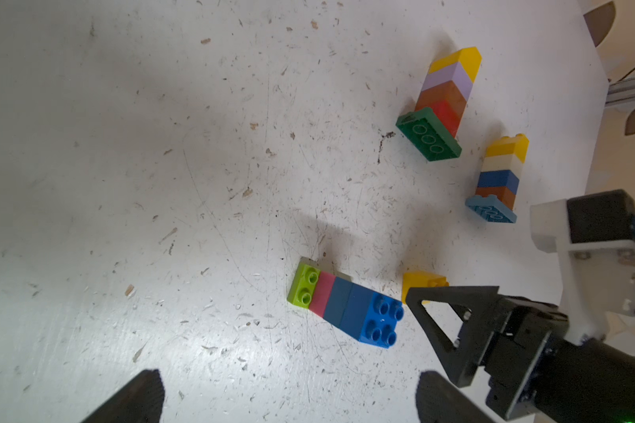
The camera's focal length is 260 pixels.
<question>In the picture, would the lime green brick at (308, 274) be moved right or left to get to the yellow lego brick at (508, 145)?
A) left B) right</question>
<answer>B</answer>
<question>Imagine the robot picked up the lime green brick at (308, 274) and placed it at the yellow lego brick at (508, 145). Would it have moved the object closer to the camera or farther from the camera?
A) farther B) closer</question>
<answer>A</answer>
<question>In image coordinates, must the yellow lego brick at (508, 145) move up or down to reach the lime green brick at (308, 274)?
A) down B) up</question>
<answer>A</answer>
